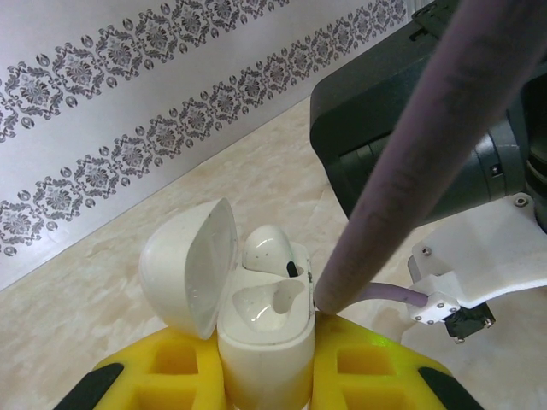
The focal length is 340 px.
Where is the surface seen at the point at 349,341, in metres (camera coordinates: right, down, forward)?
(0.017, 0.028, 0.071)

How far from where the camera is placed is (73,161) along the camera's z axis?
473mm

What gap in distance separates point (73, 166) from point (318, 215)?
354mm

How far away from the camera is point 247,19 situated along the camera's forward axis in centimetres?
55.4

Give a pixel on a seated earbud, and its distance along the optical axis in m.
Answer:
[266,249], 0.086 m

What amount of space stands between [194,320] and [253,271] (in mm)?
24

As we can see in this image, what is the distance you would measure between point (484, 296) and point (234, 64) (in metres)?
0.520

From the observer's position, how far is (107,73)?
463 millimetres

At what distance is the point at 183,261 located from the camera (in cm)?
6.4

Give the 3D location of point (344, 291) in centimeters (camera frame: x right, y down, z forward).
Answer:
(1.4, 1.6, 6.3)

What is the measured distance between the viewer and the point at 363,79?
114 millimetres

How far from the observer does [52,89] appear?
433 millimetres

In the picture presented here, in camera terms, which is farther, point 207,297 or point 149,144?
point 149,144

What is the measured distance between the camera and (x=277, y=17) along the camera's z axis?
584 mm

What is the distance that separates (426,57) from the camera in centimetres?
9.9

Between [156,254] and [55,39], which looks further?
[55,39]

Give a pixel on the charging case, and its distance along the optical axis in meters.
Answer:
[264,337], 0.062 meters

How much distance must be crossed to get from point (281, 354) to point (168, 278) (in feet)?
0.082

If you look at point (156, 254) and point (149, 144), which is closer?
point (156, 254)
